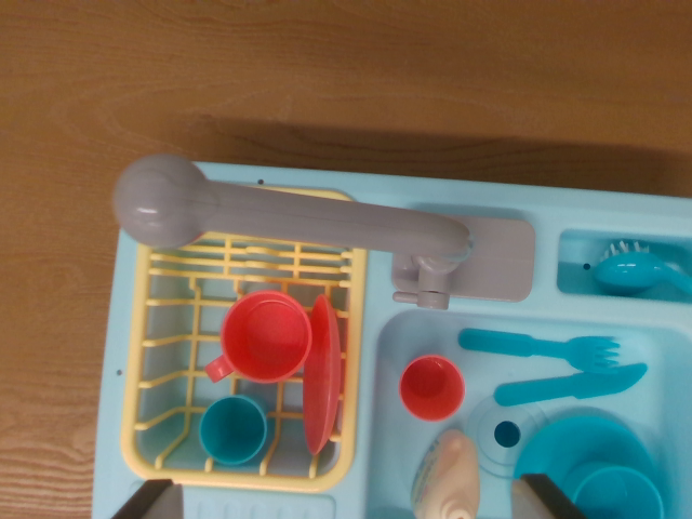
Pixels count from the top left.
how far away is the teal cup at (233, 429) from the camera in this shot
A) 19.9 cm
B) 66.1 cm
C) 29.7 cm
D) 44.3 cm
D
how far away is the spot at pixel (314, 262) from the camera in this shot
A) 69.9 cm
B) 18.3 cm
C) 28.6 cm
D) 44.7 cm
D
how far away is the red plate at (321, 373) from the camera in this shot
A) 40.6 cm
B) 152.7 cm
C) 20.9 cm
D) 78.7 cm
A
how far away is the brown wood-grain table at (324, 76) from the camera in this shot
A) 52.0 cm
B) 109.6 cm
A
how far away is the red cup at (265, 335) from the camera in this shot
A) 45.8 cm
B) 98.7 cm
A
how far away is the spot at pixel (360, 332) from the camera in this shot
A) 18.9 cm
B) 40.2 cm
B
